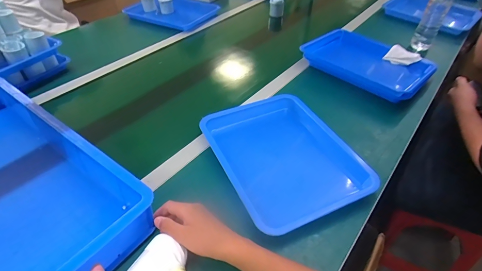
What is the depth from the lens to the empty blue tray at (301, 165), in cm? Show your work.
Edges: (260, 100), (326, 215)
Real size across the line of sight ~ 28.1 cm
Size in the image = sqrt((326 - 260)**2 + (215 - 100)**2) = 133 px
Focal length ~ 290 px
Distance = focal length * real size / size in the image = 290 * 28.1 / 133 = 61.3 cm
